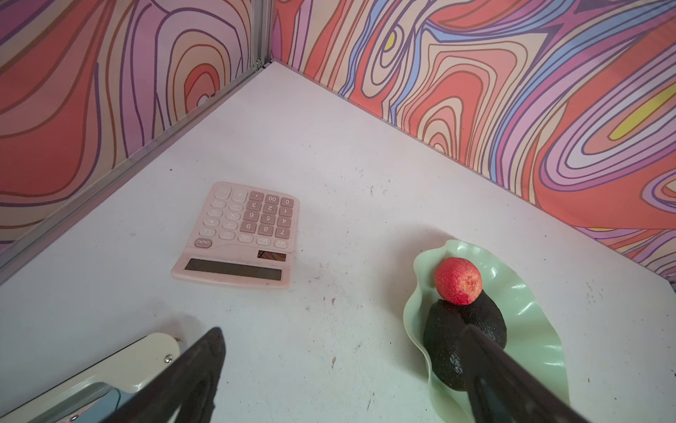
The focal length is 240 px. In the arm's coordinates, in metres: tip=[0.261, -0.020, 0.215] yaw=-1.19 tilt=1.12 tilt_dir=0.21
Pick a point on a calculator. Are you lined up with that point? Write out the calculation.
Calculator: pixel (240, 247)
Spot straight below the gripper: (272, 373)
Gap right in the picture ≈ -0.059 m
Gap up in the picture ≈ 0.117 m
Picture right, in the arm's axes = (cos(yaw), sin(yaw)) = (cos(-1.19), sin(-1.19)) = (0.372, -0.928)
Picture up, in the arm's axes = (-sin(yaw), cos(yaw)) = (0.928, 0.372)
Move = gap right × picture right + gap up × picture up = -0.059 × (0.372, -0.928) + 0.117 × (0.928, 0.372) = (0.087, 0.098) m
New position = tip + move = (0.261, -0.020) + (0.087, 0.098) = (0.348, 0.078) m
Distance to move = √(0.087² + 0.098²) = 0.131 m
Lined up (within 0.02 m)? 0.131 ≥ 0.02, so no
